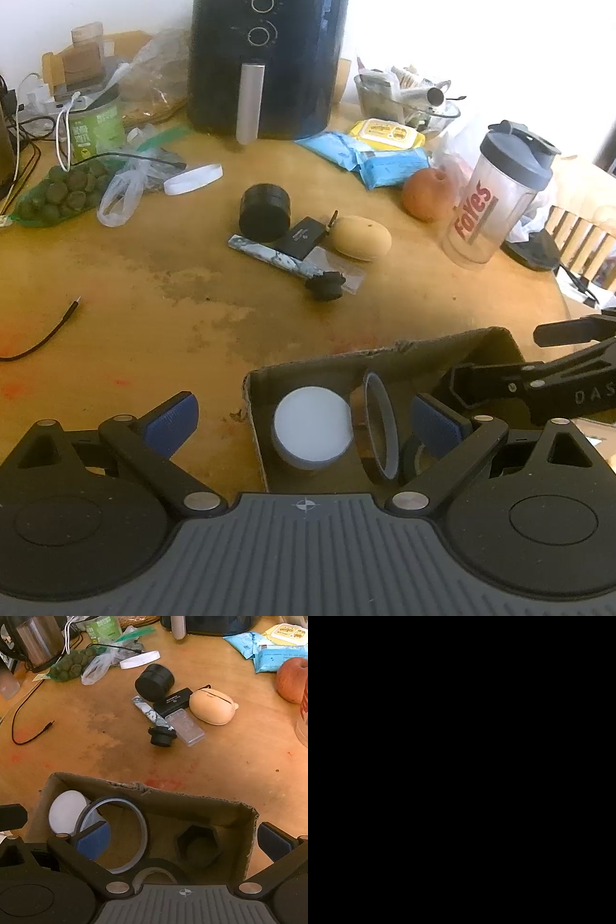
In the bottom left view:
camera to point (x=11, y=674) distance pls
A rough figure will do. 58 cm
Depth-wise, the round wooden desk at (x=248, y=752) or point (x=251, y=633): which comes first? the round wooden desk at (x=248, y=752)
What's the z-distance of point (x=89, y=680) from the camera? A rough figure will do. 48 cm
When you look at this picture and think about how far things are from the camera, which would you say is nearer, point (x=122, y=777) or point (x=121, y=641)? point (x=122, y=777)
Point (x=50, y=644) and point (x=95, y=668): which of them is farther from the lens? point (x=50, y=644)
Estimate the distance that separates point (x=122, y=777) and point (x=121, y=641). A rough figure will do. 36 cm
